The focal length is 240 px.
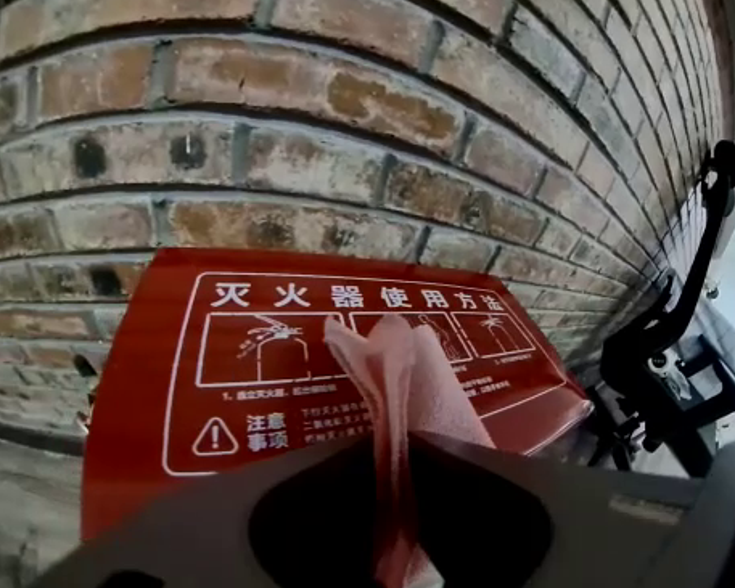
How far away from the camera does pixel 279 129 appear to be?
16.0 centimetres

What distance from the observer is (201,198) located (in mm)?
172

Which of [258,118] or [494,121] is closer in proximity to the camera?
[258,118]

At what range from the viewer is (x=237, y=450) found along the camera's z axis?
0.085 metres

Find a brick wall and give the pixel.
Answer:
(346, 85)

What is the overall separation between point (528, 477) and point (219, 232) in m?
0.248

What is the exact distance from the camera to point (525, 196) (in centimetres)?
25.3

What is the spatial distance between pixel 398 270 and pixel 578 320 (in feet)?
2.232

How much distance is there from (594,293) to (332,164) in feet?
2.270

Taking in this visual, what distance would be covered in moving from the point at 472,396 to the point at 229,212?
23.2cm

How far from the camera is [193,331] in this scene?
12.1 centimetres

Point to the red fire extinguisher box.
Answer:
[151,375]

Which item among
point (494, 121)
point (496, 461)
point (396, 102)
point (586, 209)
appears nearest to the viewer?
point (496, 461)

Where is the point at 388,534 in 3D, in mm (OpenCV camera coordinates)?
(8, 106, 78)

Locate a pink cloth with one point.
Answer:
[406,383]

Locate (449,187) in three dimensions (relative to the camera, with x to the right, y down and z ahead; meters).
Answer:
(0.080, -0.108, 0.226)

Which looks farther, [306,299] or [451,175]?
[451,175]

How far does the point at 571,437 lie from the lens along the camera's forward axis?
0.682 metres

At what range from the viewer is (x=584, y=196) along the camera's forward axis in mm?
276

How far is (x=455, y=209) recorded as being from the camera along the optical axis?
0.244 meters
